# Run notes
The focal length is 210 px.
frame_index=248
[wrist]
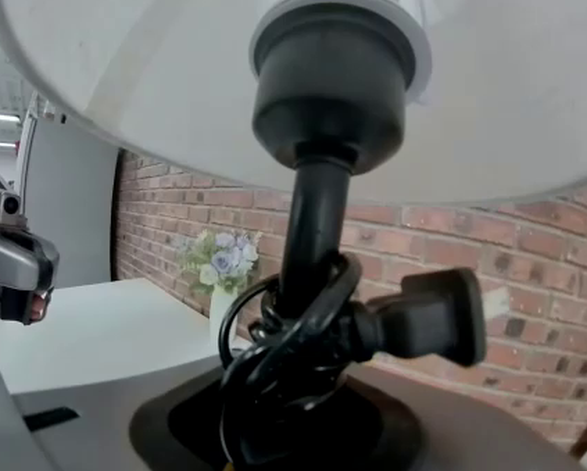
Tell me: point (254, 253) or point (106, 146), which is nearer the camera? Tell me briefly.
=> Point (254, 253) is nearer the lens.
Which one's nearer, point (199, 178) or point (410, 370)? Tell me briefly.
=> Point (410, 370) is closer to the camera.
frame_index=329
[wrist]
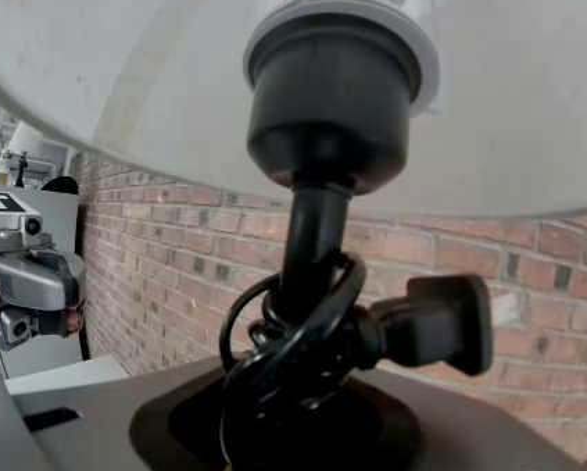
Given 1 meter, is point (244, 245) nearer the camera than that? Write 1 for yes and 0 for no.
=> 1
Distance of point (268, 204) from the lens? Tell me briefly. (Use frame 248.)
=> Its depth is about 0.554 meters.
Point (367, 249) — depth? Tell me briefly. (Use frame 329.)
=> About 0.342 meters from the camera.
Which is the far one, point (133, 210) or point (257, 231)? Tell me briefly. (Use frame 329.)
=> My answer is point (133, 210).
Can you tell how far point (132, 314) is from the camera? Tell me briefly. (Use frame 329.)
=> Its depth is about 0.625 meters.
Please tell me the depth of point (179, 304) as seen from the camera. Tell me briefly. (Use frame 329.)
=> It's roughly 0.512 meters from the lens.
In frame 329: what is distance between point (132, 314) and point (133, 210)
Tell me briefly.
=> It comes to 0.389 meters.
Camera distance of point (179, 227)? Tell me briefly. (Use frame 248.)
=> About 0.748 meters.
